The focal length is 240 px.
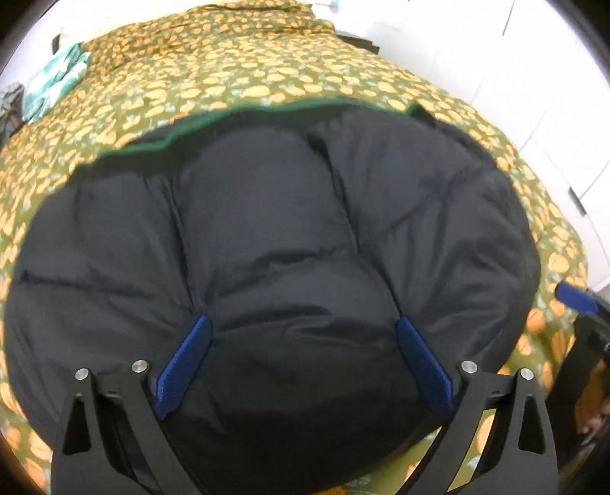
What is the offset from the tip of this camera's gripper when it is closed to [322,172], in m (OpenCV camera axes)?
(0.014, -0.083, 0.006)

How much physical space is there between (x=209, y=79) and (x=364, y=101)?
1.022 feet

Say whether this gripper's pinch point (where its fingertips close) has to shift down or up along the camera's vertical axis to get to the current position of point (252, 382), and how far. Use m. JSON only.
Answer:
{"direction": "down", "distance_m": 0.020}

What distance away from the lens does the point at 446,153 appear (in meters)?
0.140

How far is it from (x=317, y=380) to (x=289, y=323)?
2.8 centimetres

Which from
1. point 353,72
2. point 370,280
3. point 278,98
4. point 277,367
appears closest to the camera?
point 277,367

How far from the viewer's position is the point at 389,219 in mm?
126

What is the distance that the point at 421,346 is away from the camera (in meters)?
0.077

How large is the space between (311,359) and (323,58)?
0.712 m

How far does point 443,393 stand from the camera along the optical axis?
0.053 meters

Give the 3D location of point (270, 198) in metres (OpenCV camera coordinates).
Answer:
(-0.015, -0.028, 0.120)

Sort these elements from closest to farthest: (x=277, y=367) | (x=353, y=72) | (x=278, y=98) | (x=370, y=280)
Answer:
(x=277, y=367)
(x=370, y=280)
(x=278, y=98)
(x=353, y=72)

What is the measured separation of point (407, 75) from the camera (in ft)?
1.633

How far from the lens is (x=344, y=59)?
1.636 feet

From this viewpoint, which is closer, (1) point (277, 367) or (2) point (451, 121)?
(1) point (277, 367)

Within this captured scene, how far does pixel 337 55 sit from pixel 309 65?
0.217 metres

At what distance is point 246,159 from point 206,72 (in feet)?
1.586

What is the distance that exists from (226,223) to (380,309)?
0.089 meters

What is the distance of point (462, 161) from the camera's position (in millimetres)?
139

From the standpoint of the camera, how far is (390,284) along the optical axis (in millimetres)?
116

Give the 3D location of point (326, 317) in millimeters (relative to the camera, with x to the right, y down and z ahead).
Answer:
(11, 29, 99)

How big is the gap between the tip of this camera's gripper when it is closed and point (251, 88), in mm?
402

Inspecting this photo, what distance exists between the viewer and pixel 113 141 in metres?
0.229

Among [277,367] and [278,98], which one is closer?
[277,367]

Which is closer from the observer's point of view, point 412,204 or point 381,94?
point 412,204

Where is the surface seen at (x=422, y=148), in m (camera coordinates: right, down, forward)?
(0.088, -0.074, 0.139)

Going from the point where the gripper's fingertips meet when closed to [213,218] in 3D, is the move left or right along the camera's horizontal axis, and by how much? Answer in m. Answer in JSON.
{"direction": "left", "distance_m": 0.047}
